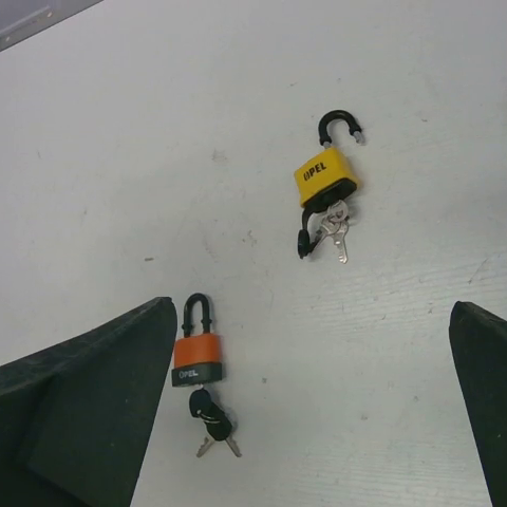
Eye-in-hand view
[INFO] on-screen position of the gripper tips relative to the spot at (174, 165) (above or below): below
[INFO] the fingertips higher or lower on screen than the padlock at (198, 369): higher
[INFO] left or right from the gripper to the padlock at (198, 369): left
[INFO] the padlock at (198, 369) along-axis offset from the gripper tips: 4 in
